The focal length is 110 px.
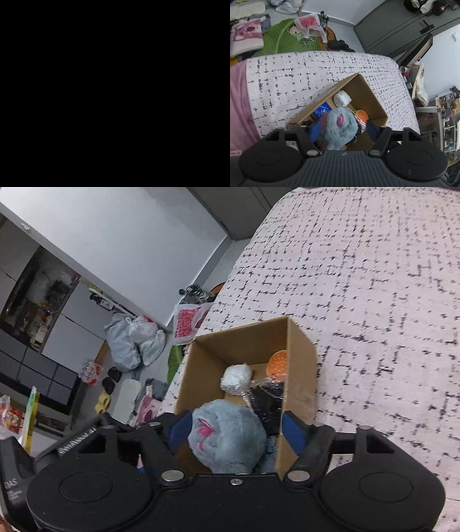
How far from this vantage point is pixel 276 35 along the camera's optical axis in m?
0.665

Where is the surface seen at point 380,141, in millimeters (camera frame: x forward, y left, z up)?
(72, -27, -35)

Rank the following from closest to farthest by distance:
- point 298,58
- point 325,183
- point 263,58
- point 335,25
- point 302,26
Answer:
point 325,183
point 263,58
point 298,58
point 302,26
point 335,25

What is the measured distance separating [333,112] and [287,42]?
84.5cm

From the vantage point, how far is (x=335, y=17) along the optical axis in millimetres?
1128

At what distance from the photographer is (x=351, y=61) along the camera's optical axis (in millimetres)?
388

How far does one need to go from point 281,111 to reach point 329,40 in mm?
985

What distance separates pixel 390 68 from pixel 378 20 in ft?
3.386

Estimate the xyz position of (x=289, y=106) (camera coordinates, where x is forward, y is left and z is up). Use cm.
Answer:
(21.9, 12.4, -2.4)

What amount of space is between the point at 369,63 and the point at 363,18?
1.319 metres

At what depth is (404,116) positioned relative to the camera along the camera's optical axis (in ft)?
1.815

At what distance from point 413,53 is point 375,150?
94.6 centimetres

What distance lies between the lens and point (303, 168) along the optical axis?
0.044 metres

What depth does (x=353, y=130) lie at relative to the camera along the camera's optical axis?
208 millimetres

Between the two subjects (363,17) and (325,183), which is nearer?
(325,183)

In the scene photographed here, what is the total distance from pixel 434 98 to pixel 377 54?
0.914m

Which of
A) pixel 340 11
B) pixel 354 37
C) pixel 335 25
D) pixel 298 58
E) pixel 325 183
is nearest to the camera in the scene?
pixel 325 183

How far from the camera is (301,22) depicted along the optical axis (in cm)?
76.5

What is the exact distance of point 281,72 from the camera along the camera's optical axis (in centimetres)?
21.9

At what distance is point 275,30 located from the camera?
0.659 m

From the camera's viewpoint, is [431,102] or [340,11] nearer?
[431,102]

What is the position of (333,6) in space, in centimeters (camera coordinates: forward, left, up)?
(92.6, 13.0, 104.7)

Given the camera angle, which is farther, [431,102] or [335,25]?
[335,25]
